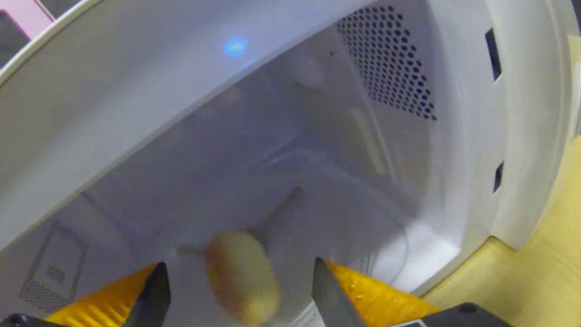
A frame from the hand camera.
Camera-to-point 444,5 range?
About 76 millimetres.
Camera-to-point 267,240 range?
About 228 millimetres.
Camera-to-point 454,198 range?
About 152 millimetres.
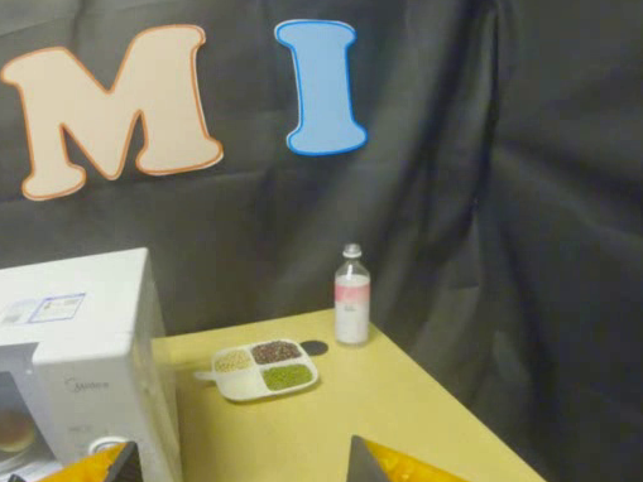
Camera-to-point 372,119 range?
About 720 millimetres.
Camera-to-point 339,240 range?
About 761 millimetres.
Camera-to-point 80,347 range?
About 239 millimetres.
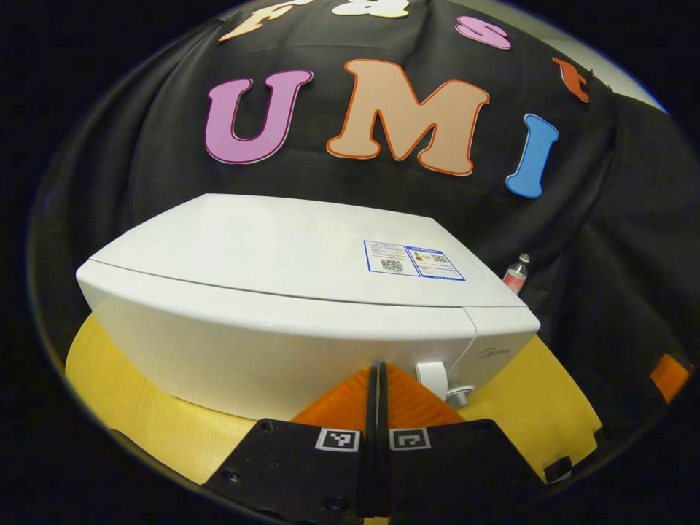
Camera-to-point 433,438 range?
About 57 millimetres.
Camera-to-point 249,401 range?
About 159 millimetres.
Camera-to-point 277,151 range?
About 472 millimetres.
